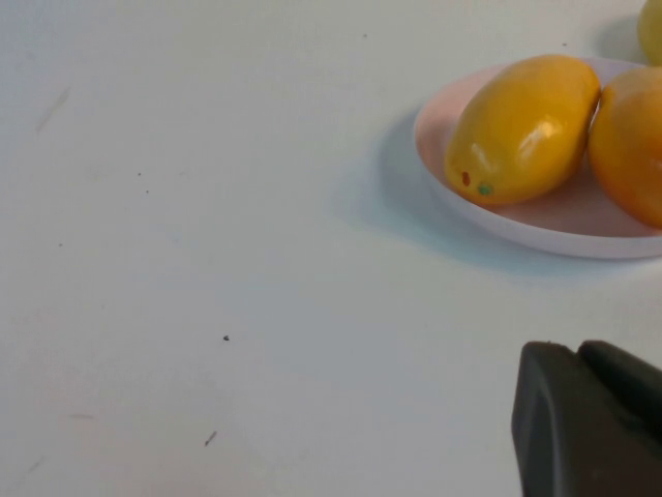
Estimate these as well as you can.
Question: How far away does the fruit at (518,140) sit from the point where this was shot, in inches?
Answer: 11.7

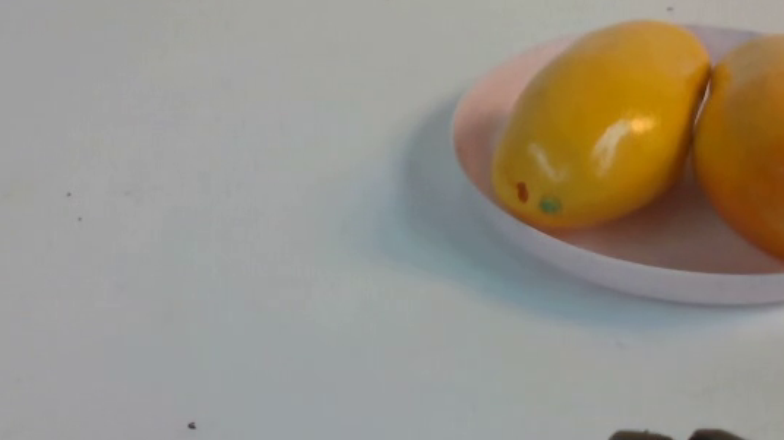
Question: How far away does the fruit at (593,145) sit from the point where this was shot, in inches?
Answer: 11.7

